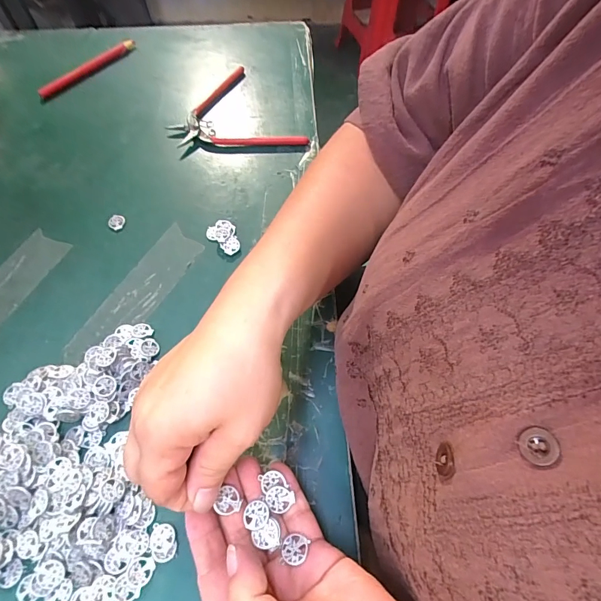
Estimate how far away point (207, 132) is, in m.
0.403
